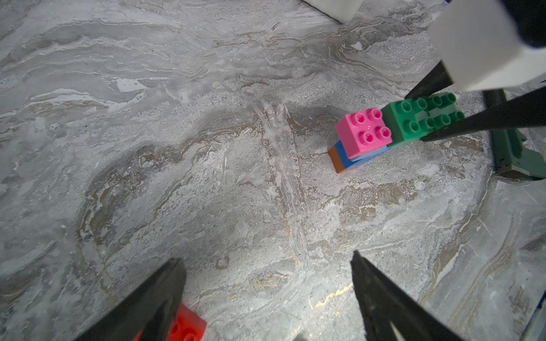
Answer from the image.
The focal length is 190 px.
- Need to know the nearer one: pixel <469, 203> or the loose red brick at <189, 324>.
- the loose red brick at <189, 324>
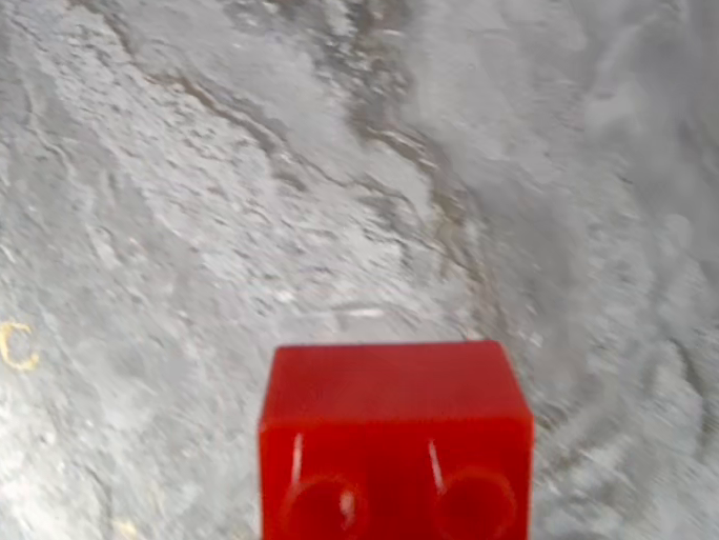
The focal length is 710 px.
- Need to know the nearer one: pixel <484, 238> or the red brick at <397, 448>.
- the red brick at <397, 448>
